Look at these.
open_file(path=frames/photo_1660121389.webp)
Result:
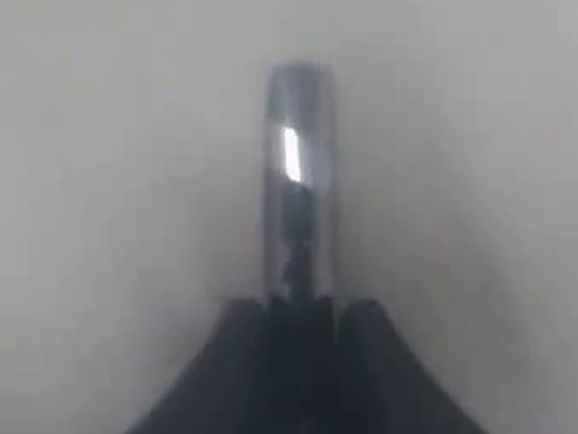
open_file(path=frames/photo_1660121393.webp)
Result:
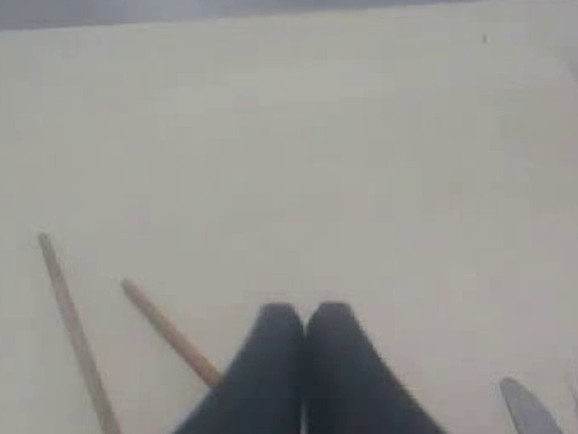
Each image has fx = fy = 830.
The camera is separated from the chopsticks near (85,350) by 37.8 cm.
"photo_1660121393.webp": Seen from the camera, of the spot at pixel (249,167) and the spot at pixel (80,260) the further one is the spot at pixel (249,167).
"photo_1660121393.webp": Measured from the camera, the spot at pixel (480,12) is 67.1 cm away.
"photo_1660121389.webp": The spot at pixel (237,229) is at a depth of 13.5 cm.
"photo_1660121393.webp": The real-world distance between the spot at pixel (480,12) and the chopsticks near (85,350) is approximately 44.5 cm.
